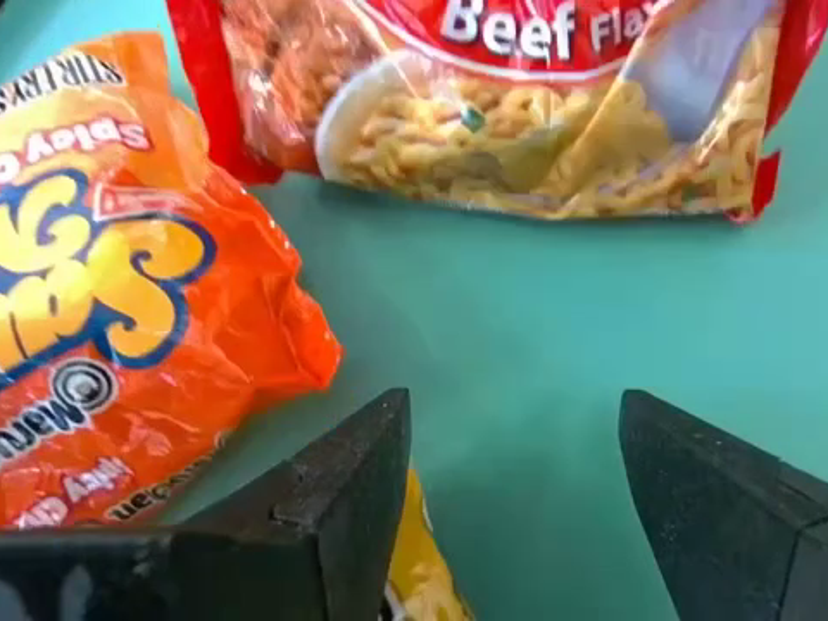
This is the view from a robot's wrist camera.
the orange crinkly plastic packet at [73, 361] lateral offset from the fingertips: Left: 82 mm.
lateral and vertical gripper move to the beef label at [508, 30]: Left: 2 mm, up: 70 mm.
hand-cam up/down offset from the tool axis to the orange crinkly plastic packet at [73, 361]: Up: 13 mm.
